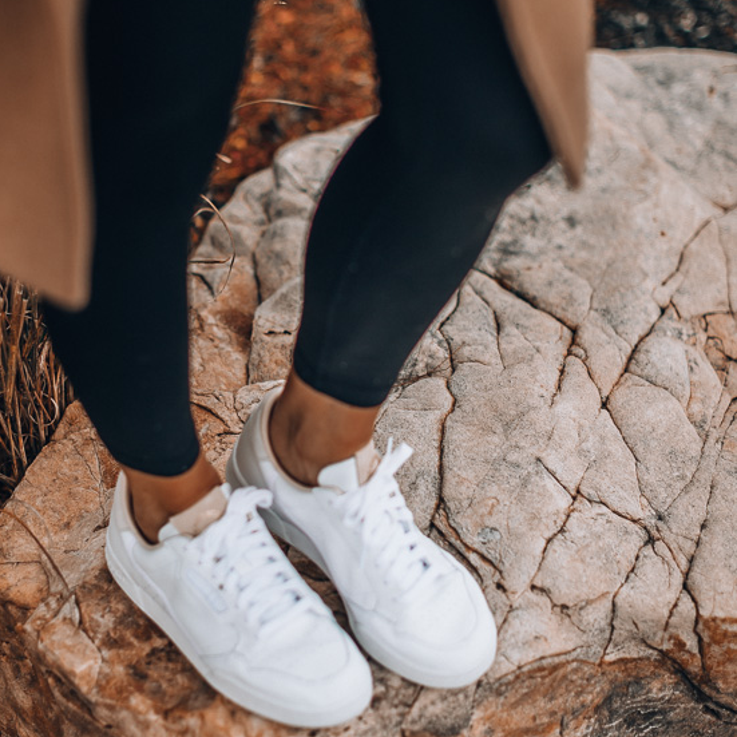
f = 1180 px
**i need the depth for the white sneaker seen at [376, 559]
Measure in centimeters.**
The white sneaker seen at [376, 559] sits about 75.8 cm away.

